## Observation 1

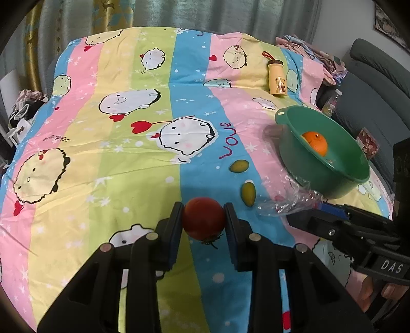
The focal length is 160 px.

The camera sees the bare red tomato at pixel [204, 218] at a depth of 10.3 centimetres.
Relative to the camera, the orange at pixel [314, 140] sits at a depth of 24.3 centimetres.
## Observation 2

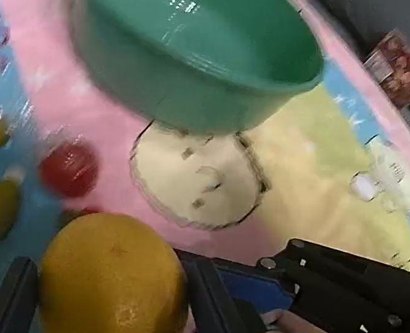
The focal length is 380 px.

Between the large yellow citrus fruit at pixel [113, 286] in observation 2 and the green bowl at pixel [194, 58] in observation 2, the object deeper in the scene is the green bowl.
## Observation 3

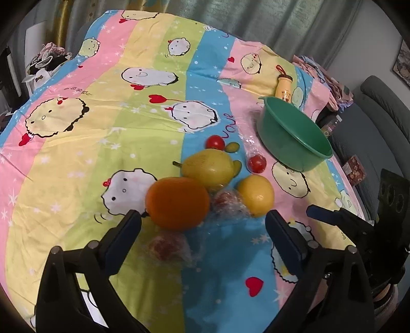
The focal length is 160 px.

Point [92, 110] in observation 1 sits 29.5 centimetres from the camera.
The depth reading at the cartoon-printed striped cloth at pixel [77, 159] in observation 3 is 16.4 centimetres.
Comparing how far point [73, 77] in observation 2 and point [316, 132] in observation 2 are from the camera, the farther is point [316, 132] in observation 2.
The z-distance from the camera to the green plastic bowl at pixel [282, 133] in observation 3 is 26.0 centimetres.
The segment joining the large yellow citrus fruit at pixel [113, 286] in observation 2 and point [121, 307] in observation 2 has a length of 0.6 centimetres.
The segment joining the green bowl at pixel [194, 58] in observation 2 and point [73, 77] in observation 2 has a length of 10.3 centimetres.
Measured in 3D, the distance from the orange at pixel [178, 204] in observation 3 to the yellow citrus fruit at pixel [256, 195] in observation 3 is 9.5 centimetres.
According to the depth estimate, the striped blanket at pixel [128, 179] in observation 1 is 19.3 centimetres from the camera.
